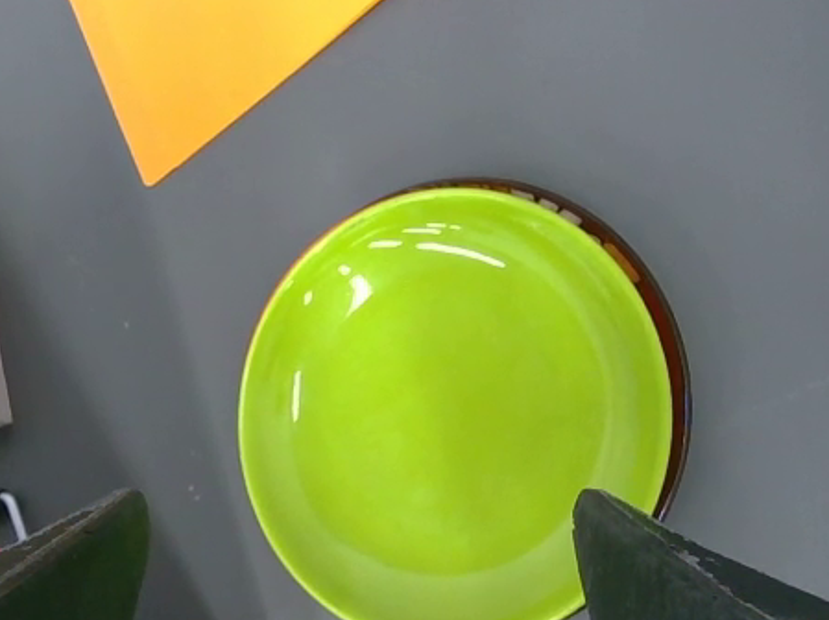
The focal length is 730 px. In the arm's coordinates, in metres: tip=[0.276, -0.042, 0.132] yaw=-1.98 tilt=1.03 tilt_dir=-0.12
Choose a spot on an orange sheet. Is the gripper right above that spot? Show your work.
Orange sheet: at (191, 35)
Going straight down, the gripper lands at: (497, 492)
Gap right in the picture ≈ -0.138 m
Gap up in the picture ≈ 0.201 m
Picture right, in the arm's axes = (cos(yaw), sin(yaw)) = (cos(-1.98), sin(-1.98)) = (-0.398, -0.917)
Picture up, in the arm's axes = (-sin(yaw), cos(yaw)) = (0.917, -0.398)
Move = gap right * picture right + gap up * picture up = -0.138 * (-0.398, -0.917) + 0.201 * (0.917, -0.398) = (0.239, 0.047) m
Goal = tip + move = (0.276, -0.042) + (0.239, 0.047) = (0.515, 0.005) m
Distance to move = sqrt(0.239^2 + 0.047^2) = 0.244 m
Lined up (within 0.02 m)? 0.244 >= 0.02, so no
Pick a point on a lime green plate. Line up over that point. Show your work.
Lime green plate: at (455, 371)
Going straight down, the gripper lands at: (497, 492)
Gap right in the picture ≈ -0.015 m
Gap up in the picture ≈ 0.042 m
Picture right, in the arm's axes = (cos(yaw), sin(yaw)) = (cos(-1.98), sin(-1.98)) = (-0.398, -0.917)
Picture up, in the arm's axes = (-sin(yaw), cos(yaw)) = (0.917, -0.398)
Move = gap right * picture right + gap up * picture up = -0.015 * (-0.398, -0.917) + 0.042 * (0.917, -0.398) = (0.044, -0.003) m
Goal = tip + move = (0.276, -0.042) + (0.044, -0.003) = (0.320, -0.045) m
Distance to move = sqrt(0.044^2 + (-0.003)^2) = 0.044 m
Lined up already (within 0.02 m)? 0.044 >= 0.02, so no
